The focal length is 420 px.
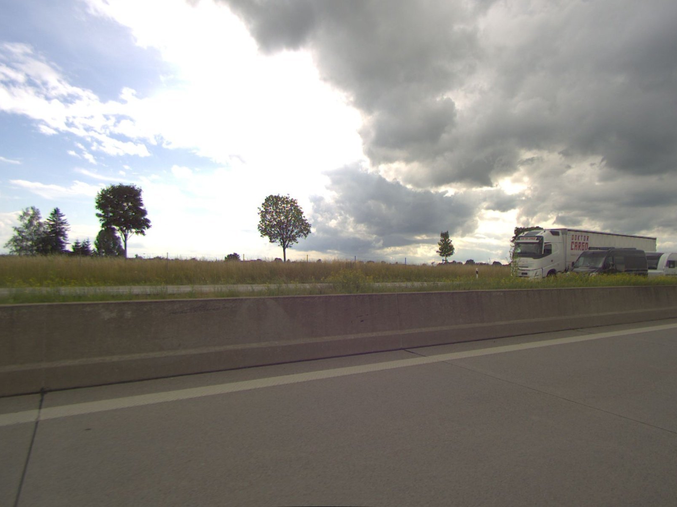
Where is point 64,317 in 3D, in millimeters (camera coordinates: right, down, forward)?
(-3073, 687, 4571)

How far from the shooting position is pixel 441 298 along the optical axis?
7718 millimetres

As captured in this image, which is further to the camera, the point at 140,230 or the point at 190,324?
the point at 140,230

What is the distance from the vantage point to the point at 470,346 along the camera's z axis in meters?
7.05

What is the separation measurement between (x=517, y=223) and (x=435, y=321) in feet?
192

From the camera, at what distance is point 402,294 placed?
7.26 meters

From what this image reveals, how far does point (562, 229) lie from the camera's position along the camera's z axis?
31.0 metres

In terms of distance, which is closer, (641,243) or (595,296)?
(595,296)

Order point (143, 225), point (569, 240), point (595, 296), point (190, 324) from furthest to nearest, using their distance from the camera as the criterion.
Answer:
point (143, 225)
point (569, 240)
point (595, 296)
point (190, 324)

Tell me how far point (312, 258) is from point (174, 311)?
27.2 m

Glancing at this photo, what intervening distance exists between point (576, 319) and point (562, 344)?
290 centimetres

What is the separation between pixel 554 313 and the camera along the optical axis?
9.53m

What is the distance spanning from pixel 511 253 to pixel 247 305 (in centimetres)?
774

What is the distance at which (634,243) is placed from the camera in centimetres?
3644

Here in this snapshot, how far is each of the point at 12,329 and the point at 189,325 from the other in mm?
1840

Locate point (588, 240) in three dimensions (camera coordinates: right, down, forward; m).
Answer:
(19.28, -0.94, 32.76)

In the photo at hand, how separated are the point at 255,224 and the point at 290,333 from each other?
115 feet

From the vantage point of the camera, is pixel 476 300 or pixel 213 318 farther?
pixel 476 300

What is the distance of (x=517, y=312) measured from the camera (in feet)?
29.0

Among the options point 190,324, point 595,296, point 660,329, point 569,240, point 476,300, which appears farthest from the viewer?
point 569,240

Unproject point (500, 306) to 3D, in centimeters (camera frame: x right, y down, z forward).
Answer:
(329, 105, 858)

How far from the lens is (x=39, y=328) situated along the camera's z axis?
4.43 meters

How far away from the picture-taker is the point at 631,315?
11293mm
